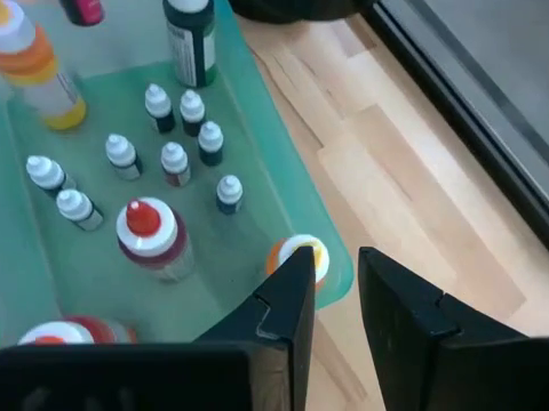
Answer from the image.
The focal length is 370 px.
Operator: I'm trying to figure out if the spot at pixel (476, 394) or the spot at pixel (403, 394) is closer to the camera. Which? Tell me briefly.
Robot: The spot at pixel (476, 394), I think.
Operator: Does the spot at pixel (297, 353) fall at a range of less than 90 mm from the camera?
Robot: yes
Operator: For this image, determine the depth of the spot at pixel (201, 88). I need it in mm. Tell me briefly.
Robot: Looks like 328 mm.
Operator: need distance the spot at pixel (201, 88) to the spot at pixel (476, 394)
I need it in mm. Tell me briefly.
Robot: Looks like 319 mm.
